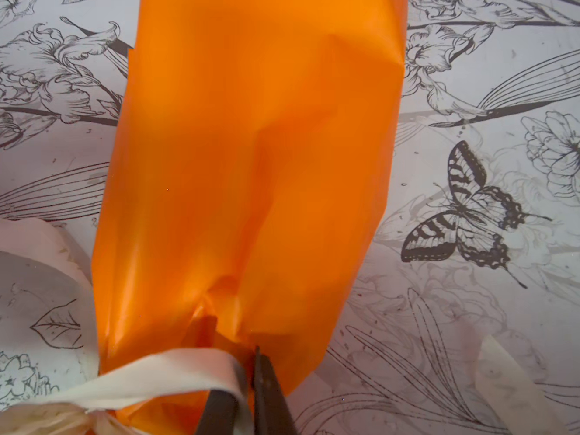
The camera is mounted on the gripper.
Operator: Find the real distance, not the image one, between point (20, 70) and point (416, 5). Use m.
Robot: Somewhere around 0.331 m.
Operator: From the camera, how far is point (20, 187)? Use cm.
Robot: I'd estimate 17.4 cm.
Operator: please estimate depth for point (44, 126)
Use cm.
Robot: I'd say 19.1 cm.
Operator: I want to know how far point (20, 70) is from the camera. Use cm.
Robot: Somewhere near 20.4 cm.
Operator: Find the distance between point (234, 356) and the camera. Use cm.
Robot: It's roughly 8.8 cm from the lens.
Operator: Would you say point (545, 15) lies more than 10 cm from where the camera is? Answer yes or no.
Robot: Yes.
